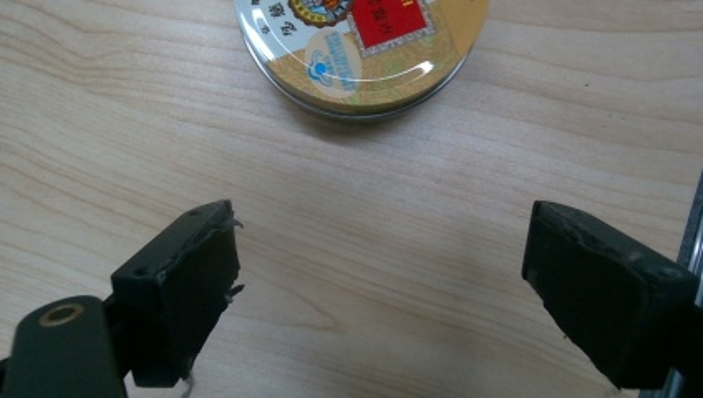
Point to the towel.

Towel not visible.

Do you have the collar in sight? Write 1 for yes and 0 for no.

0

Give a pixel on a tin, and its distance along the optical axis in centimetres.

x=362, y=50, 9.5 cm

